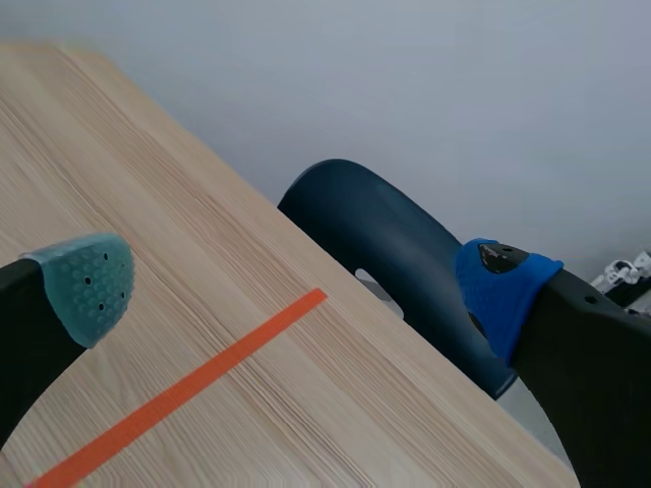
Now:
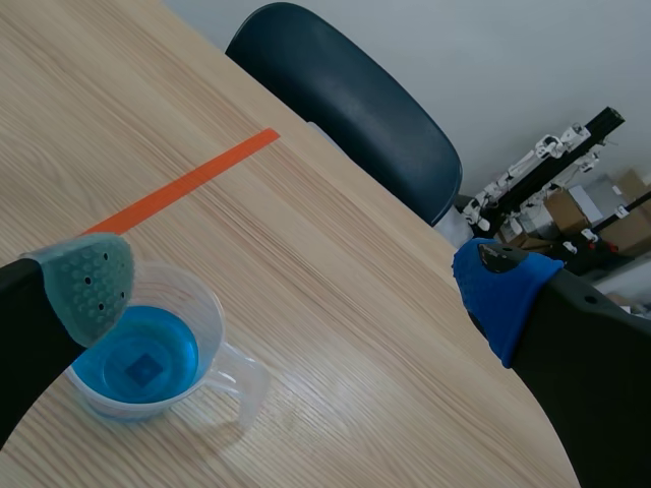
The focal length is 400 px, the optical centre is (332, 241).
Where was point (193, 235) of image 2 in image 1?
[224, 427]
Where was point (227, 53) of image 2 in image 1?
[279, 207]
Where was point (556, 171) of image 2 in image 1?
[633, 297]
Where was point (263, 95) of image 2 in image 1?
[313, 250]
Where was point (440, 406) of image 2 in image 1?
out of view
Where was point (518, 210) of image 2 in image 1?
hidden
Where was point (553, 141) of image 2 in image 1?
[626, 266]
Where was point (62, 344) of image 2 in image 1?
on the gripper
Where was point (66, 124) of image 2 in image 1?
hidden
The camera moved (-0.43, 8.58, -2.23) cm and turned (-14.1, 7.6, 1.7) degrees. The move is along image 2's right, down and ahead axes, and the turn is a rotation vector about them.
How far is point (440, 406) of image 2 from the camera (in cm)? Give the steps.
Match in image 1: out of view, so can't triangulate
Estimated depth ≈ 41.1 cm
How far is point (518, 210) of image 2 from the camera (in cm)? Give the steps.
Match in image 1: hidden, so can't triangulate
Estimated depth ≈ 182.6 cm
